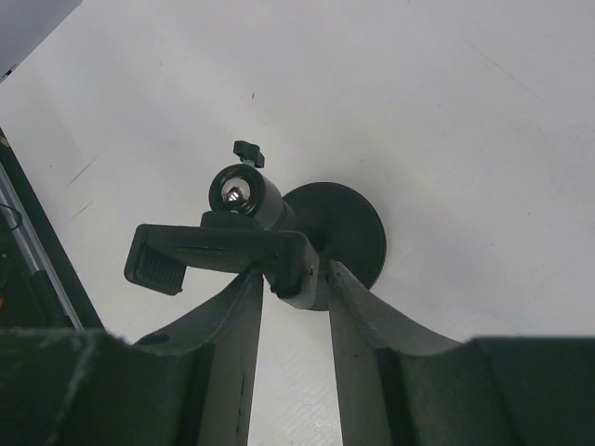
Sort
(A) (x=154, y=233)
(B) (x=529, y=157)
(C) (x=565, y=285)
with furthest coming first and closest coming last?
(B) (x=529, y=157), (C) (x=565, y=285), (A) (x=154, y=233)

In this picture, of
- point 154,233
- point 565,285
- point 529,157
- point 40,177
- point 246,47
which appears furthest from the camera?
point 40,177

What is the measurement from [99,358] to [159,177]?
38.0cm

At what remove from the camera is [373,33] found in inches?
13.78

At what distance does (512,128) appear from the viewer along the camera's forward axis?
299mm

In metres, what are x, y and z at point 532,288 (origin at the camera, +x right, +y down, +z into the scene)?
(0.178, 0.046, 0.274)

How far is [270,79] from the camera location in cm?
37.2

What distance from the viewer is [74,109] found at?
1.451 ft

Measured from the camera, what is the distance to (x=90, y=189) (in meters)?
0.41

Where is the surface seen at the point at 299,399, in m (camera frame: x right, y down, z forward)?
(0.001, 0.145, 0.305)

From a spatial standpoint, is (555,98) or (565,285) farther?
(555,98)

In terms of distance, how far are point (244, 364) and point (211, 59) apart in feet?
1.24

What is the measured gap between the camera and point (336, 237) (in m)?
0.31

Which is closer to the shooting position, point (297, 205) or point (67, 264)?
point (297, 205)

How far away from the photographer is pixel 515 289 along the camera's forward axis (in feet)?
0.91

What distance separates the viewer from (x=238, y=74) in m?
0.38

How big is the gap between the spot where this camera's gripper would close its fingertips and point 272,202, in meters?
0.04

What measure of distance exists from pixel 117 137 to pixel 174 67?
0.10 m

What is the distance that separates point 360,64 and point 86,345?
36.5 centimetres

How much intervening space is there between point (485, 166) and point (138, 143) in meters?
0.35

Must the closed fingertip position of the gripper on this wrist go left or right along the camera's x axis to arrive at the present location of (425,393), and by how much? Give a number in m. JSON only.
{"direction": "right", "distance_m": 0.018}

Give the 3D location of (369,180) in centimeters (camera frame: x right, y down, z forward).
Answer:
(6.3, -4.2, 32.4)

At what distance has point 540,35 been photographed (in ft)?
1.01

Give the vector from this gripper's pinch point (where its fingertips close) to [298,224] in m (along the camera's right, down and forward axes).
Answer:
(0.002, -0.021, 0.164)

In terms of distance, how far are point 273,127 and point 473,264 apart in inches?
8.71

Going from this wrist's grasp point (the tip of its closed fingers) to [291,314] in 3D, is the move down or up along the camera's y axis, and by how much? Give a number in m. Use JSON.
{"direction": "down", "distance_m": 0.059}

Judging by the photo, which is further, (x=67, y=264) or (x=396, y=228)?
(x=67, y=264)
